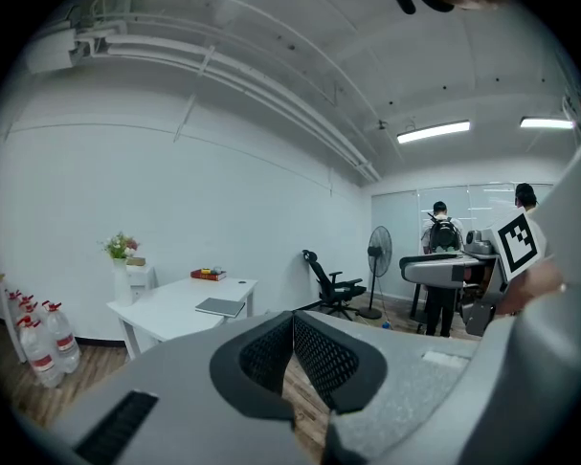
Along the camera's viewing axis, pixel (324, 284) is 1.98 m out.
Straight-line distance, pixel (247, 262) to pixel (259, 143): 1.59 m.
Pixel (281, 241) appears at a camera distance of 1.98 m.
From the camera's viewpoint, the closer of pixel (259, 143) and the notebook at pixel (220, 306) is the notebook at pixel (220, 306).
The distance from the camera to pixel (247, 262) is 1.67 m.
